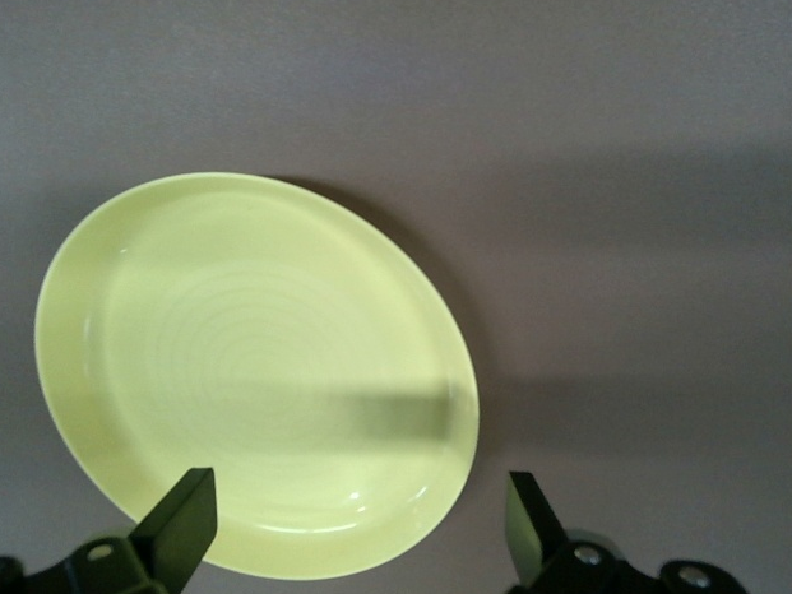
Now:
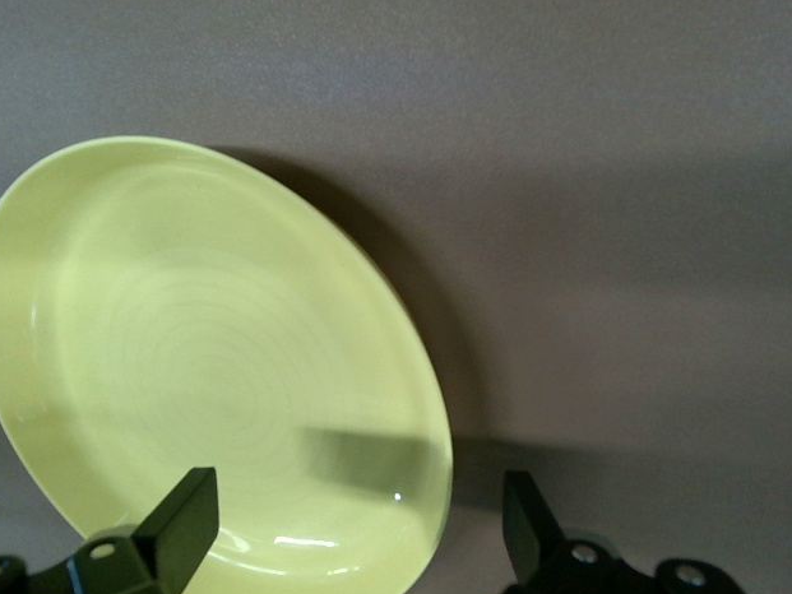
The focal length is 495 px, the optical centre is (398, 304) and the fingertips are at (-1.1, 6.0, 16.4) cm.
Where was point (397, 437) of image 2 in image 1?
[427, 395]
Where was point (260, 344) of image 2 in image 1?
[301, 332]
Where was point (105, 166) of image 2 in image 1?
[164, 198]
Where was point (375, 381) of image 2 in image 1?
[407, 350]
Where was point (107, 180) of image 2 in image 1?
[163, 209]
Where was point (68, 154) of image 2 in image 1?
[133, 193]
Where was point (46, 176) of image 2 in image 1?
[111, 212]
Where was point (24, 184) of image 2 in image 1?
[92, 220]
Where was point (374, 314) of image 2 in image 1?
[403, 294]
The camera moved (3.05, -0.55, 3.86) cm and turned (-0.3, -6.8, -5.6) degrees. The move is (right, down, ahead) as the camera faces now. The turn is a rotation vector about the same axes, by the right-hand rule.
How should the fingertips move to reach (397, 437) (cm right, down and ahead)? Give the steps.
Match in image 1: (427, 395)
Lens distortion: small
Corrected for the turn = (427, 395) rotated by (0.3, 6.8, 5.6) degrees = (477, 399)
Shift in x = 477 - 397 = 80 px
Pixels from centre = 477 - 398 = 79 px
Depth = (focal length * move right - pixels from centre * move ahead) / shift = (495 * 3.05 - 79 * 3.86) / 80 = (1509.75 - 304.94) / 80 = 1204.81 / 80 = 15.1 cm
Right of the camera = (x - centre x) * depth / focal length = (397 - 398) * 15.1 / 495 = 0.0 cm
Down from the camera = (y - centre y) * depth / focal length = (437 - 304) * 15.1 / 495 = 4.1 cm
Offset = (right, down, depth) - fingertips = (0.0, 4.1, 15.1) - (-1.1, 6.0, 16.4) = (1.1, -1.9, -1.3) cm
Would closing now pinch that exact spot? no
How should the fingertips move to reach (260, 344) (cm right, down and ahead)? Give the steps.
Match in image 1: (301, 332)
Lens distortion: small
Corrected for the turn = (301, 332) rotated by (0.3, 6.8, 5.6) degrees = (359, 322)
Shift in x = 359 - 260 = 99 px
Pixels from centre = 359 - 398 = -39 px
Depth = (focal length * move right - pixels from centre * move ahead) / shift = (495 * 3.05 - (-39) * 3.86) / 99 = (1509.75 - (-150.54)) / 99 = 1660.29 / 99 = 16.8 cm
Right of the camera = (x - centre x) * depth / focal length = (260 - 398) * 16.8 / 495 = -4.7 cm
Down from the camera = (y - centre y) * depth / focal length = (344 - 304) * 16.8 / 495 = 1.4 cm
Offset = (right, down, depth) - fingertips = (-4.7, 1.4, 16.8) - (-1.1, 6.0, 16.4) = (-3.6, -4.6, 0.4) cm
Would closing now pinch that exact spot? no
